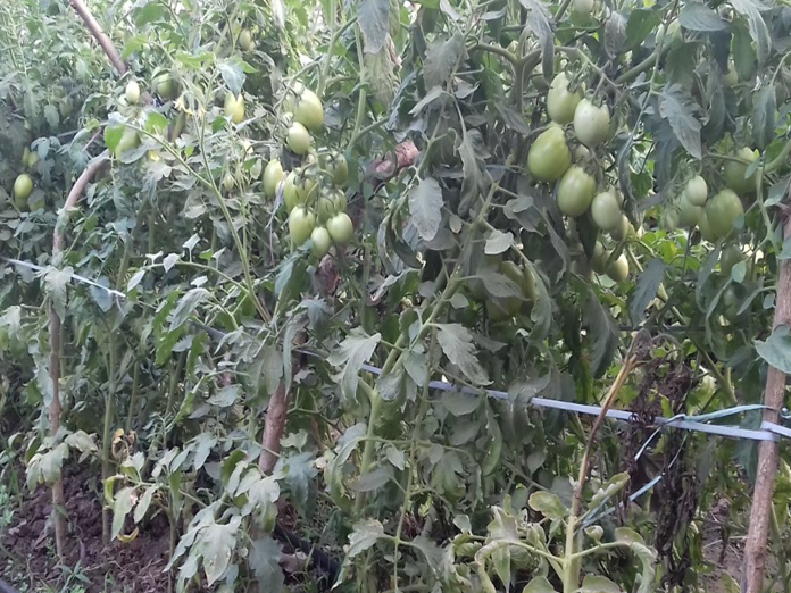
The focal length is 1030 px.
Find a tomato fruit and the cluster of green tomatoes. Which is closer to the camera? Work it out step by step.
Tomato fruit: at (549, 155), depth ≈ 112.2 cm
Cluster of green tomatoes: at (309, 178), depth ≈ 124.3 cm
Compare the depths: 112.2 < 124.3
Closer to the camera: tomato fruit
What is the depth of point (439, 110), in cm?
115.4
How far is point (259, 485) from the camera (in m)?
1.25
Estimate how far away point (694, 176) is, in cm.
110.6
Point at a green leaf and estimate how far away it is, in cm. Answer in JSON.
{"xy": [600, 334], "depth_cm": 119.8}
